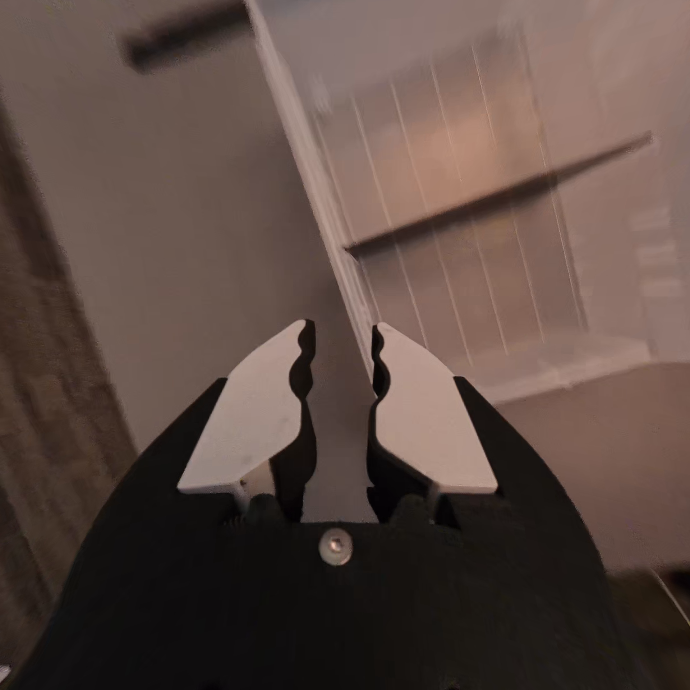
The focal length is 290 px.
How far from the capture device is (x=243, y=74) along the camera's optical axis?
9.95 inches

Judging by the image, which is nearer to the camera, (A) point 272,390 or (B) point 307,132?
(A) point 272,390

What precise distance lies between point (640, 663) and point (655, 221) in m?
0.42

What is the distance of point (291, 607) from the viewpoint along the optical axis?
1.70 inches

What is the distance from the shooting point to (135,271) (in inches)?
11.43

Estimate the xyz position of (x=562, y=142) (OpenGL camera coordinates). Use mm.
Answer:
(184, 171, -244)

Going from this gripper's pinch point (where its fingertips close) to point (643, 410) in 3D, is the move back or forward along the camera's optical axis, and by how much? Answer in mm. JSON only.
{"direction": "forward", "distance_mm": 130}

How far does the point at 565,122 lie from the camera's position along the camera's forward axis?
24.2 cm

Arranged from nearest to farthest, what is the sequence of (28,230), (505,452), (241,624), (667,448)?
(241,624), (505,452), (667,448), (28,230)

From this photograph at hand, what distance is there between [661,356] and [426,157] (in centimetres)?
27.7

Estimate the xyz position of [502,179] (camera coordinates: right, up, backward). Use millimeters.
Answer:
(137, 144, -252)

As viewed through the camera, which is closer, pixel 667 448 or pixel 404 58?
pixel 404 58

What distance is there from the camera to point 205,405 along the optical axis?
0.273 feet

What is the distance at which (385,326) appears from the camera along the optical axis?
12.3cm

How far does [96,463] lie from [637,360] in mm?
1642

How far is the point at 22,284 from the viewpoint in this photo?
1.09 meters

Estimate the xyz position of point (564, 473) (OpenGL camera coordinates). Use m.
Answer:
(0.219, -0.128, -0.289)

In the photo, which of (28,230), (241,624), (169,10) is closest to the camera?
(241,624)

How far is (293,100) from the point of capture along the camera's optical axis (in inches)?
9.87

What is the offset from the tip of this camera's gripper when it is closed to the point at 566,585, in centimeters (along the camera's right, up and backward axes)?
(3.8, -4.9, 9.6)

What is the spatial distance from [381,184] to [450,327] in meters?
0.14

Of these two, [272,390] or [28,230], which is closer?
[272,390]

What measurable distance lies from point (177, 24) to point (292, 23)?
0.330 feet

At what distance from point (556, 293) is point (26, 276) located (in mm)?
1617

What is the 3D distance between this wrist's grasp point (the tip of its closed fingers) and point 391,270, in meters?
0.15

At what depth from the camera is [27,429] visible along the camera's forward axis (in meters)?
1.19

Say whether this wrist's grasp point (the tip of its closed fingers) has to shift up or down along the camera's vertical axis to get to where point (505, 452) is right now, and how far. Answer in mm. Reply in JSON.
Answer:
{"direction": "down", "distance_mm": 35}
